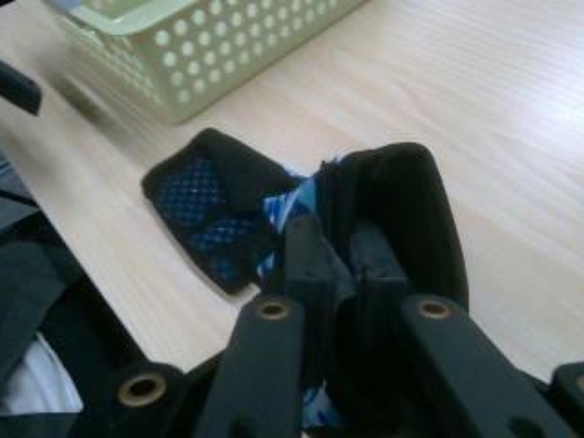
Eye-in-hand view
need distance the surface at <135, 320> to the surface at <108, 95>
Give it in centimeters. 21.7cm
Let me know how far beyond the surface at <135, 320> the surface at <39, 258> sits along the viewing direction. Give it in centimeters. 13.8cm
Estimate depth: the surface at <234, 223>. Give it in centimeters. 23.8cm
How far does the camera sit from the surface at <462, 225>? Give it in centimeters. 23.3cm
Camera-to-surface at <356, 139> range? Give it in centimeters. 28.2cm
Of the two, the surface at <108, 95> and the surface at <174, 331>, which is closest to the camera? The surface at <174, 331>
